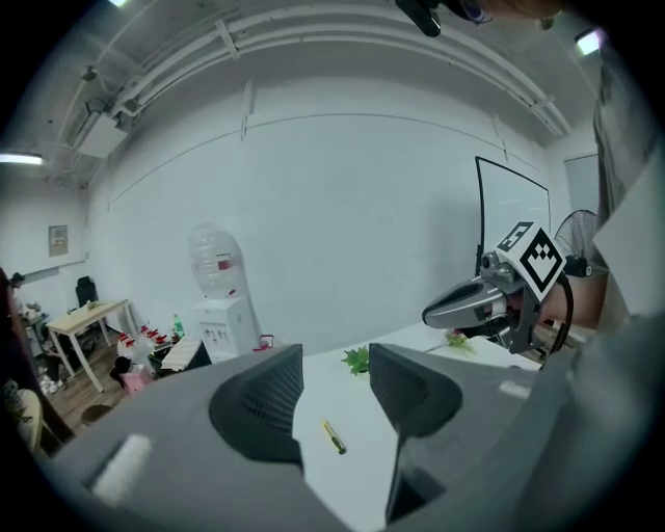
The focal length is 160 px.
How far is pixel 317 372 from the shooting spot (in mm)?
471

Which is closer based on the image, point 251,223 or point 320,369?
point 320,369

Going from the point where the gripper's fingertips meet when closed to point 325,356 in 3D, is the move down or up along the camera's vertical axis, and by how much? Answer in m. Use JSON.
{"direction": "down", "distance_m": 0.291}

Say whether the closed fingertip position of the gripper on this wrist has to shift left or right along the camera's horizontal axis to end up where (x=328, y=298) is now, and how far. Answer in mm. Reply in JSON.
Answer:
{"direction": "left", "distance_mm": 50}

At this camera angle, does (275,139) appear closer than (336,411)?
No

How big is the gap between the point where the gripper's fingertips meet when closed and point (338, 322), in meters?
1.093

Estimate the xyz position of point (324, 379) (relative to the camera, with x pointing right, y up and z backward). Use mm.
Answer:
(-32, -364, -440)

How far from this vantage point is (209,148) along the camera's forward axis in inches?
35.00

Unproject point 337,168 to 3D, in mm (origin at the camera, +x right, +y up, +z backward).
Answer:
(17, 664, -958)

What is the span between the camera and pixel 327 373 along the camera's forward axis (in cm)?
46.7

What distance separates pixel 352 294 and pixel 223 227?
107.5cm

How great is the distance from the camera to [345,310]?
1123mm

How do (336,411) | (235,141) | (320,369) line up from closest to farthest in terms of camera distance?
(336,411)
(320,369)
(235,141)

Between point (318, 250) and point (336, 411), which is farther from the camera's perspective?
point (318, 250)

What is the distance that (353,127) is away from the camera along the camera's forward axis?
0.902 metres

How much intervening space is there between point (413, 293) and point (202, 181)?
188.6 cm

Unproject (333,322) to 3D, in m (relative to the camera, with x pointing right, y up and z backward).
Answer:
(-0.013, -0.420, -1.138)

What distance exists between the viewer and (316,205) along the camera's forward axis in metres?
0.999

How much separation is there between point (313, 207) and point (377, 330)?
40.76 inches

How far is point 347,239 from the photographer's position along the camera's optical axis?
3.413 feet

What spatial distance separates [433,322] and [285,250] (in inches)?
39.42

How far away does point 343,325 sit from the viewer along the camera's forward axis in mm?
1144

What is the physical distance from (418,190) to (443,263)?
1.916ft

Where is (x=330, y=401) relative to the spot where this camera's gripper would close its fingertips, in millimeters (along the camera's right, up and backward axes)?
(-18, -324, -248)

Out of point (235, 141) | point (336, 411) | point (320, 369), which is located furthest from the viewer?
point (235, 141)

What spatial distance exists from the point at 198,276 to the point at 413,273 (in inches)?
57.45

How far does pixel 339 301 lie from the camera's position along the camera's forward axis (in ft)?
3.648
